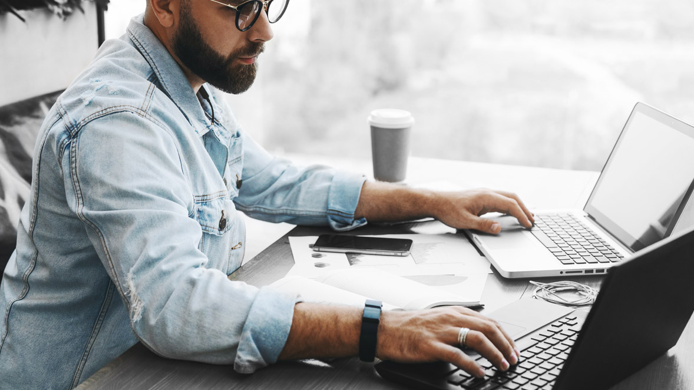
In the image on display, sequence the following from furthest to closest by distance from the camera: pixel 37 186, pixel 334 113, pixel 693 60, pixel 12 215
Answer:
1. pixel 334 113
2. pixel 693 60
3. pixel 12 215
4. pixel 37 186

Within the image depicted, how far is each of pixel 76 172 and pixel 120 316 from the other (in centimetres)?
25

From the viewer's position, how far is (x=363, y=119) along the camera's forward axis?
20.7 feet

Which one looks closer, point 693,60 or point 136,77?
point 136,77

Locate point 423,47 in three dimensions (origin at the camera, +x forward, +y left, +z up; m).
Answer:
(6.11, -0.72, 1.39)

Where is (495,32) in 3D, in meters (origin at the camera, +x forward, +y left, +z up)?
(5.77, -1.32, 1.45)

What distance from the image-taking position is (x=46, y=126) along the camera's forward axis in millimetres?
873

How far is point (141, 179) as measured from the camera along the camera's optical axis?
0.79 metres

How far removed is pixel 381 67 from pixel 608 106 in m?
2.10

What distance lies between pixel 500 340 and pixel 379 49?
5726 mm

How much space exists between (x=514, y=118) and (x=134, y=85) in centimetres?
526

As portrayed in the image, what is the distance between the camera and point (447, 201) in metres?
1.19

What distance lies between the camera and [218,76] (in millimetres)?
1054

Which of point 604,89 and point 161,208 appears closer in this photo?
point 161,208

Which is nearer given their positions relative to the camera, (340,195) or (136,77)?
(136,77)

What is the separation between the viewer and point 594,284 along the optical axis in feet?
3.18

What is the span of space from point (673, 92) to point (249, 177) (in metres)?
5.06

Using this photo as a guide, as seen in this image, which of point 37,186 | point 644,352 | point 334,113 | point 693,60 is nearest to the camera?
point 644,352

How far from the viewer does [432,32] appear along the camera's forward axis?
19.8ft

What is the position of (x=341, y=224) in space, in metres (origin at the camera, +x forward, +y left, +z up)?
(1.21, 0.01, -0.05)

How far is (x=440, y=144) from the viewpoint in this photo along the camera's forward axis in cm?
620

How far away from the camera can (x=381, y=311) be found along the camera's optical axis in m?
0.77

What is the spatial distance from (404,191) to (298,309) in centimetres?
50
